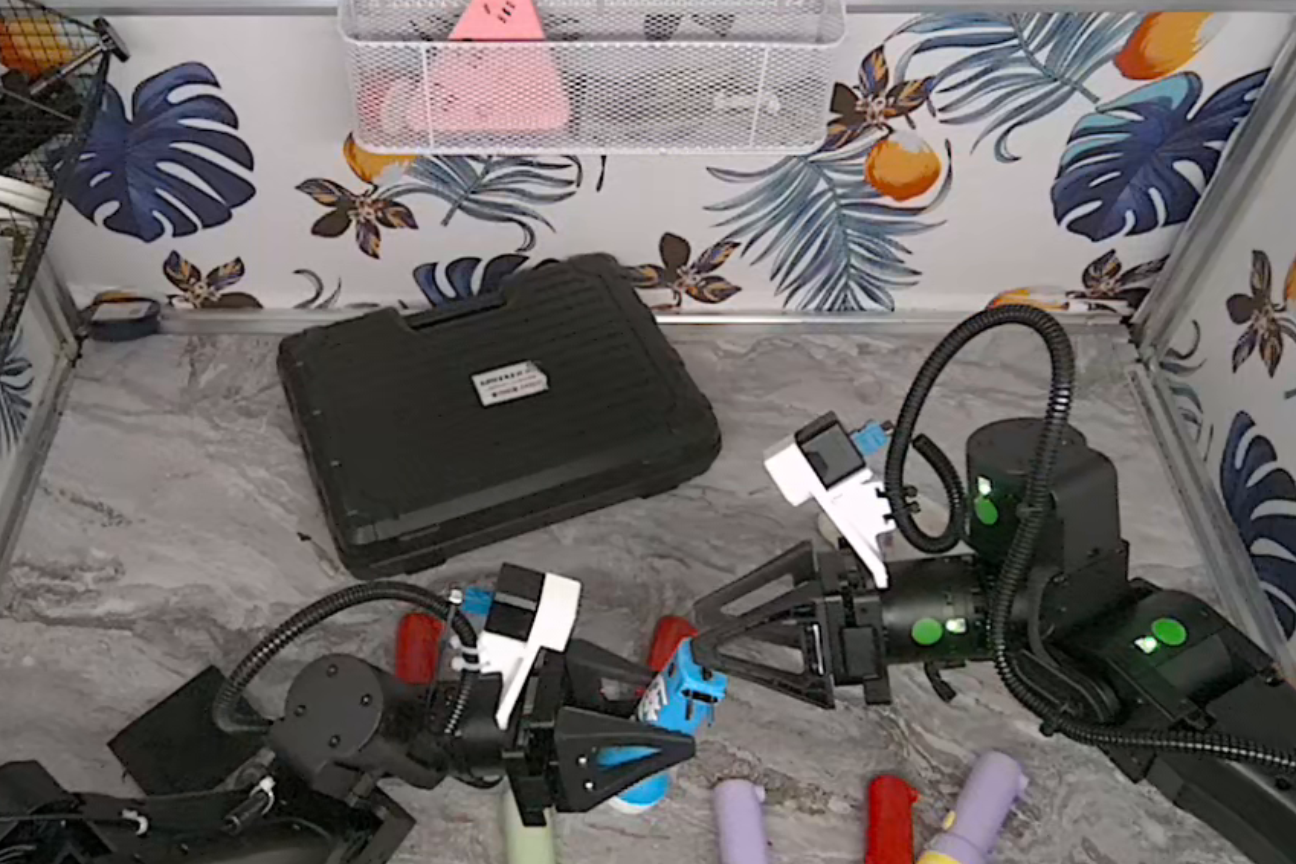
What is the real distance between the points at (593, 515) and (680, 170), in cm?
35.5
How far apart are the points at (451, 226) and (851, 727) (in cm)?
63.8
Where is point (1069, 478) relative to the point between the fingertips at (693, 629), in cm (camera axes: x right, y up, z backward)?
16.4, 9.0, 11.4
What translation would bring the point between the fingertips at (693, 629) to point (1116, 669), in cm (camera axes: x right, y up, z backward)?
17.9, 0.2, 13.0
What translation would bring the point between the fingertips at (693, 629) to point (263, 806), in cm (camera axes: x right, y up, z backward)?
-23.3, -8.3, 6.1
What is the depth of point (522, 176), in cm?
114.7
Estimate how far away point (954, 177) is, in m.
1.15
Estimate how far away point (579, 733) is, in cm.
62.6
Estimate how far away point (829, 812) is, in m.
0.90
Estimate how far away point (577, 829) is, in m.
0.90
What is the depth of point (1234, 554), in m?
1.11
